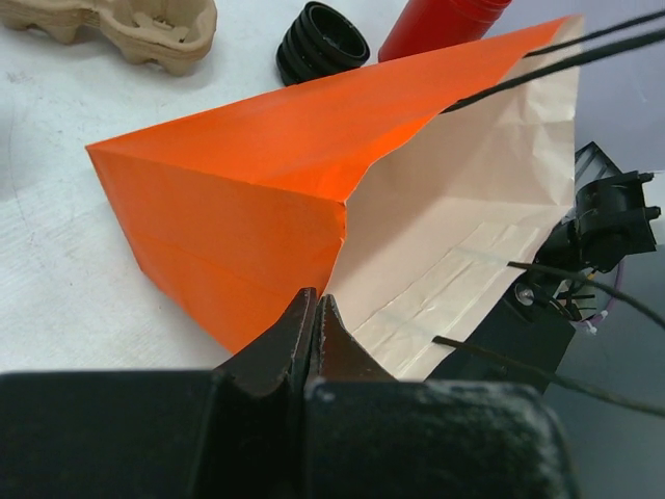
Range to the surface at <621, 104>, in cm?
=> That's 64.7 cm.
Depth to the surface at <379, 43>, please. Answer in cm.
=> 60.1 cm.
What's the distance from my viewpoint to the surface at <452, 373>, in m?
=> Roughly 0.430 m from the viewpoint.
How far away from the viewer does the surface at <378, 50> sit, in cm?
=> Maybe 59.3 cm.
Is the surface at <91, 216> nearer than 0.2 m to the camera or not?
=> no
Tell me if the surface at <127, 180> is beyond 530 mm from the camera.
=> no
